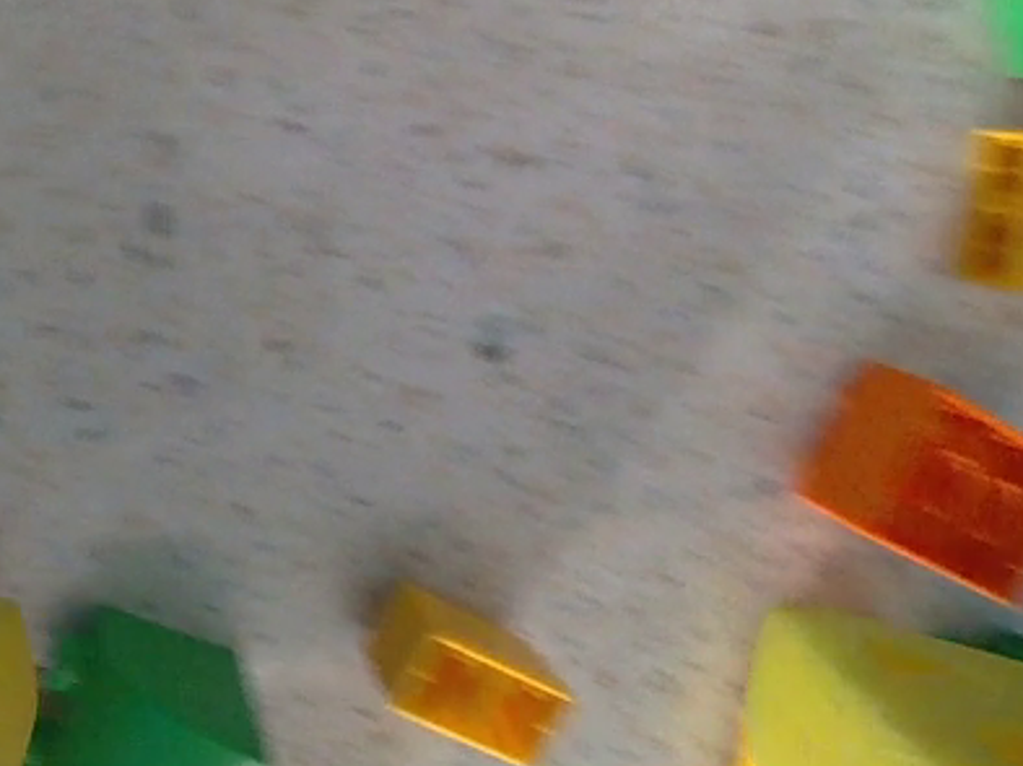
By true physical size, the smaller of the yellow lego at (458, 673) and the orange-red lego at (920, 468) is the yellow lego.
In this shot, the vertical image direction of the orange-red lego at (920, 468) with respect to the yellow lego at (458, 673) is up.
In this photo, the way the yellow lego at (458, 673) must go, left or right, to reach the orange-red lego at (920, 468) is right.
